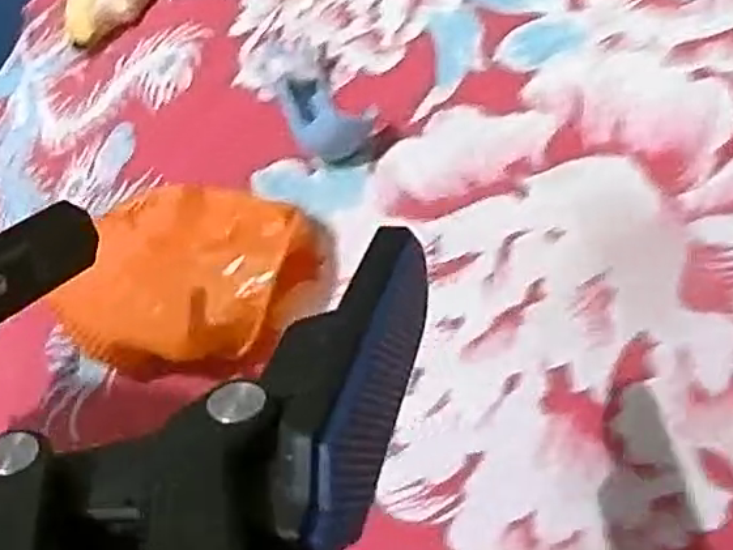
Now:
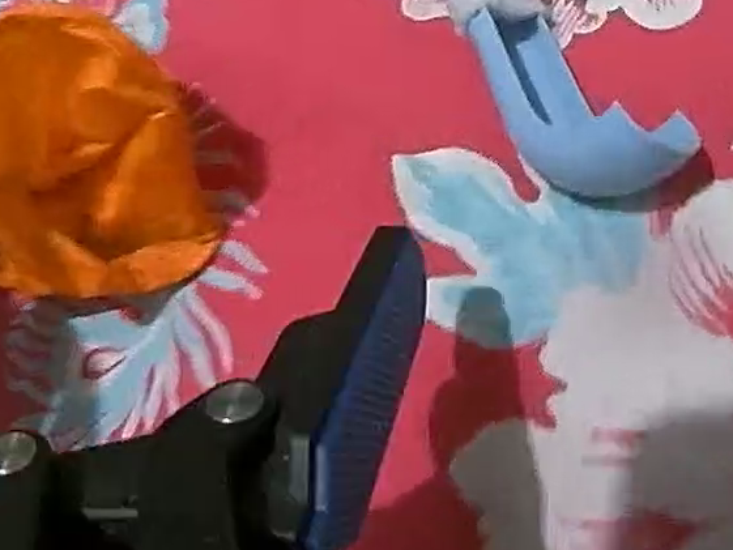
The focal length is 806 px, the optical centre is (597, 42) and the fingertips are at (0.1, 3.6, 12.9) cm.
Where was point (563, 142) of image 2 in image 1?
[312, 132]
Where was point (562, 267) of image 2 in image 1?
[327, 203]
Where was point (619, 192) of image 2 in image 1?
[347, 153]
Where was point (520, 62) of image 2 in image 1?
[306, 104]
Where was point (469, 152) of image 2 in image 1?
[287, 159]
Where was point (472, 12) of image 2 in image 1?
[276, 81]
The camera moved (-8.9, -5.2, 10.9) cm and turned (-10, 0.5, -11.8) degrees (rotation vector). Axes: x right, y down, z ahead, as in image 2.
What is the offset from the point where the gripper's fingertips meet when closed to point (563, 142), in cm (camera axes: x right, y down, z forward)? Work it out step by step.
Match in image 1: (312, 132)
Lens distortion: too large to triangulate
Depth by eye: about 14.0 cm
Right of the camera = (x - centre x) * depth / focal length = (563 - 597) * 14.0 / 806 = -0.6 cm
Down from the camera = (y - centre y) * depth / focal length = (142 - 42) * 14.0 / 806 = 1.7 cm
Offset = (right, down, depth) - fingertips = (-0.6, 1.7, 14.0) - (0.1, 3.6, 12.9) = (-0.7, -1.9, 1.1) cm
Is that point where the fingertips would close? no
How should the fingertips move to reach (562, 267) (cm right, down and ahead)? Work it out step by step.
Match in image 1: (327, 203)
Lens distortion: noticeable, but triangulation still works here
Corrected for the turn = (327, 203) rotated by (10, -0.5, 11.8) degrees = (310, 3)
Parallax in y = 3 - 267 = -264 px
Pixels from centre = 3 - 42 = -39 px
Depth = (focal length * move down - pixels from centre * move ahead) / parallax = (806 * (-5.2) - (-39) * 10.9) / (-264) = (-4191.2 - (-425.1)) / (-264) = -3766.1 / (-264) = 14.3 cm
Right of the camera = (x - centre x) * depth / focal length = (562 - 597) * 14.3 / 806 = -0.6 cm
Down from the camera = (y - centre y) * depth / focal length = (267 - 42) * 14.3 / 806 = 4.0 cm
Offset = (right, down, depth) - fingertips = (-0.6, 4.0, 14.3) - (0.1, 3.6, 12.9) = (-0.7, 0.4, 1.4) cm
Is that point where the fingertips would close? maybe
